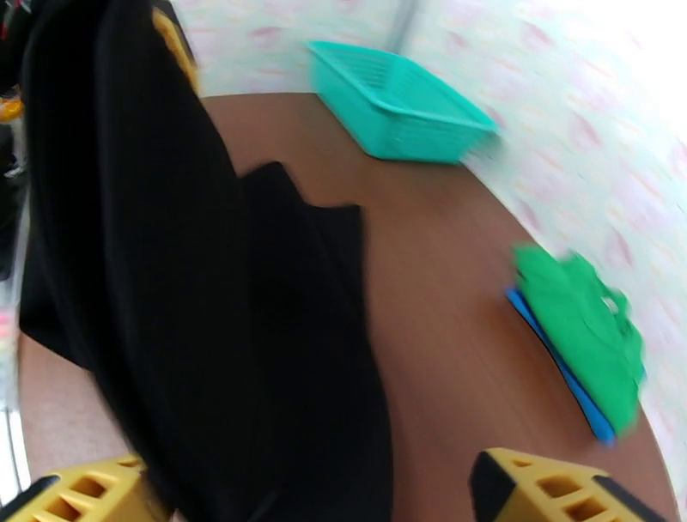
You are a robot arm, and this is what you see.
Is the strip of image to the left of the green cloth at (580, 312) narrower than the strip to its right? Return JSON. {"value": "no"}
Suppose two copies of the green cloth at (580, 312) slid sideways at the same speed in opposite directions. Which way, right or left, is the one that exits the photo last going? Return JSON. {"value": "left"}
